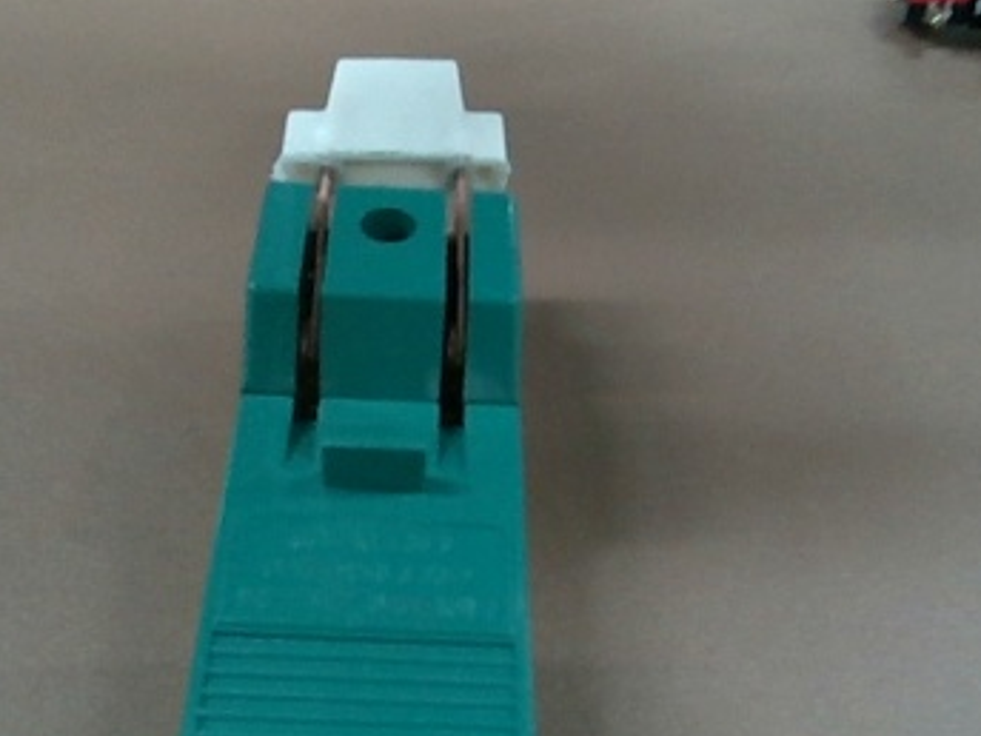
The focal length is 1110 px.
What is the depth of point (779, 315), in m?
0.238
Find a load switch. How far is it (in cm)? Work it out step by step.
Pixel: (363, 574)
Edge pixels: (221, 500), (526, 500)
Size in pixels = 526 − 221 = 305 px
Real size ≈ 4.3 cm
Depth = focal length × real size ÷ size in pixels = 1110 × 4.3 ÷ 305 = 15.6 cm
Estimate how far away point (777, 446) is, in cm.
21.2
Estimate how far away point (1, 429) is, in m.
0.204
